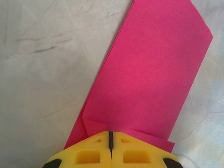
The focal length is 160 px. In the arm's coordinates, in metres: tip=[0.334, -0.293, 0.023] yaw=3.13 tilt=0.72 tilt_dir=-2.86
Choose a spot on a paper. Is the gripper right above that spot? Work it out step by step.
Paper: pixel (154, 71)
Going straight down, the gripper lands at: (107, 138)
Gap right in the picture ≈ 0.037 m
Gap up in the picture ≈ 0.035 m
Picture right, in the arm's axes = (cos(yaw), sin(yaw)) = (cos(3.13), sin(3.13)) = (-1.000, 0.012)
Picture up, in the arm's axes = (-sin(yaw), cos(yaw)) = (-0.012, -1.000)
Move = gap right × picture right + gap up × picture up = 0.037 × (-1.000, 0.012) + 0.035 × (-0.012, -1.000) = (-0.037, -0.035) m
New position = tip + move = (0.334, -0.293) + (-0.037, -0.035) = (0.297, -0.328) m
Distance to move = √((-0.037)² + (-0.035)²) = 0.051 m
Lined up (within 0.02 m)? 0.051 ≥ 0.02, so no
